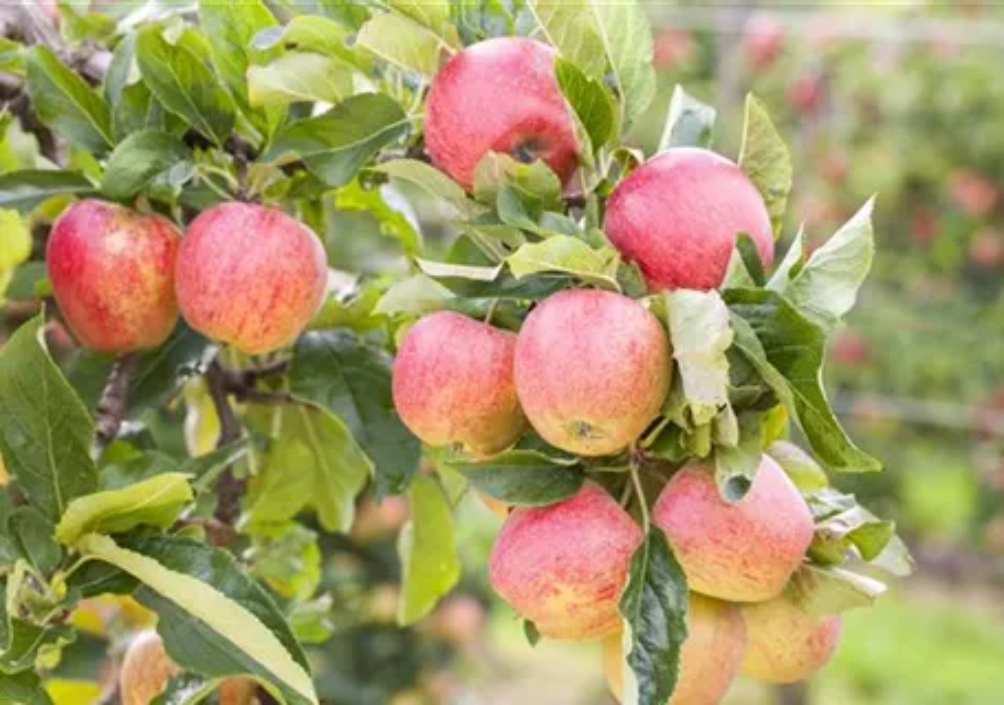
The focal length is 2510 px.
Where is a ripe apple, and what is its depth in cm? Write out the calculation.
Position in the image: (685, 219)
Edges: (606, 223), (767, 212)
Apparent span = √((767 - 606)² + (223 - 212)²) = 161 px
Real span ≈ 7.2 cm
Depth = focal length · real span / apparent span = 2510 · 7.2 / 161 = 112.2 cm
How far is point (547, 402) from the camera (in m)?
1.088
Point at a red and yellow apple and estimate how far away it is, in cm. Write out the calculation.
Position in the image: (591, 371)
Edges: (586, 289), (595, 454)
Apparent span = √((595 - 586)² + (454 - 289)²) = 165 px
Real span ≈ 7.2 cm
Depth = focal length · real span / apparent span = 2510 · 7.2 / 165 = 109.5 cm
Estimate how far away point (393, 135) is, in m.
1.232
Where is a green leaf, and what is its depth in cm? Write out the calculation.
Position in the image: (793, 371)
Edges: (745, 289), (853, 470)
Apparent span = √((853 - 745)² + (470 - 289)²) = 211 px
Real span ≈ 9.1 cm
Depth = focal length · real span / apparent span = 2510 · 9.1 / 211 = 108.3 cm
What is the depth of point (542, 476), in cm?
113.8
